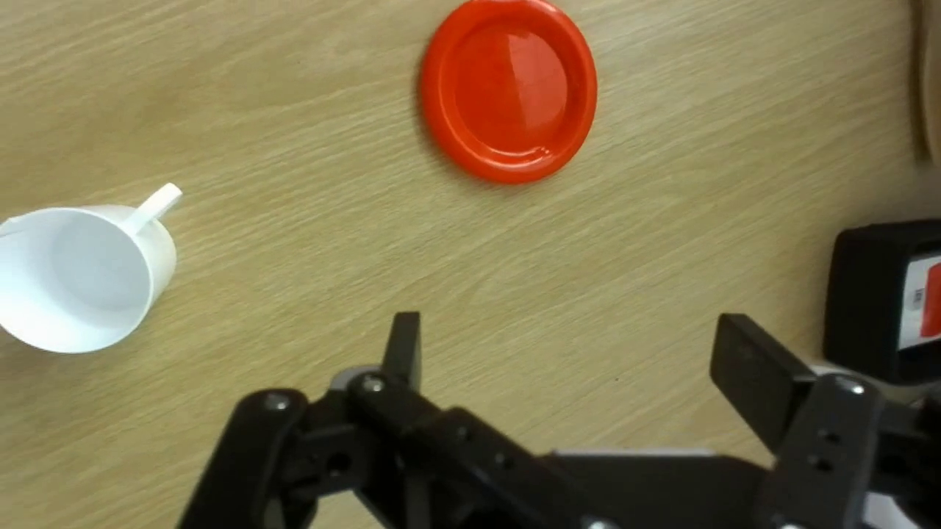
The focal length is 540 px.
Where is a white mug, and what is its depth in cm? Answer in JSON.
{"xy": [90, 254], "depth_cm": 29.5}
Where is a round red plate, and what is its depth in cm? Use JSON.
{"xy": [508, 68], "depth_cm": 37.8}
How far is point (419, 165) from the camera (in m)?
0.375
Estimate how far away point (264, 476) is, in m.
0.087
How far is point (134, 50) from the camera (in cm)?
31.2
